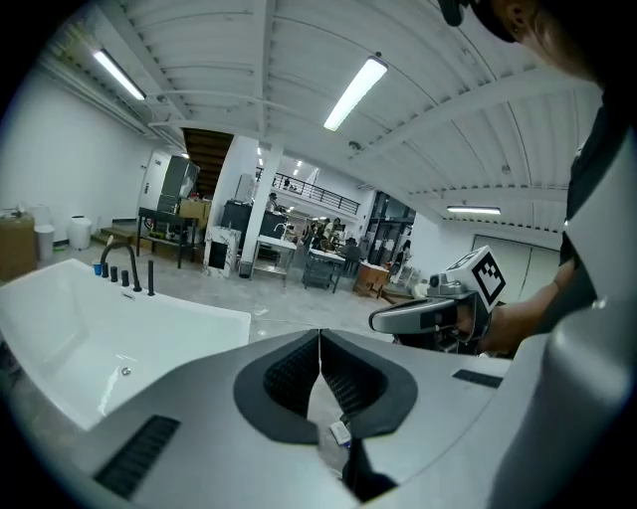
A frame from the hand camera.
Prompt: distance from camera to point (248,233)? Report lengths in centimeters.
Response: The camera is 261.5 centimeters from point (248,233).

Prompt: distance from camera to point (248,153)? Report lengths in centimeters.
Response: The camera is 330.3 centimeters from point (248,153).

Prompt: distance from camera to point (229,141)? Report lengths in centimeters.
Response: The camera is 260.4 centimeters from point (229,141).

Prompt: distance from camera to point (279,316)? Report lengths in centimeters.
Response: The camera is 178.1 centimeters from point (279,316).

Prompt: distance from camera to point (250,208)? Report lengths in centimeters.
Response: The camera is 281.4 centimeters from point (250,208).

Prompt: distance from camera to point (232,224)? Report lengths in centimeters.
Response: The camera is 277.4 centimeters from point (232,224).

